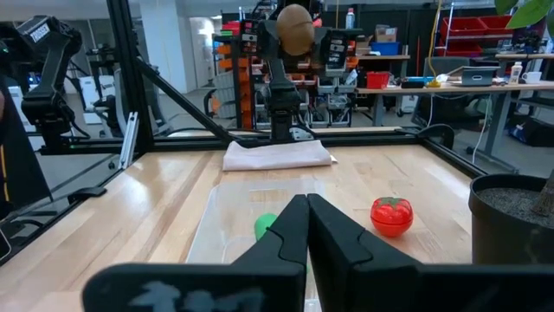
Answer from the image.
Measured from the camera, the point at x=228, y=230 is 40 centimeters away.
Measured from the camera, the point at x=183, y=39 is 458 centimeters away.
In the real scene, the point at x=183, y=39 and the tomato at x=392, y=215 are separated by 496 centimeters, point to point.
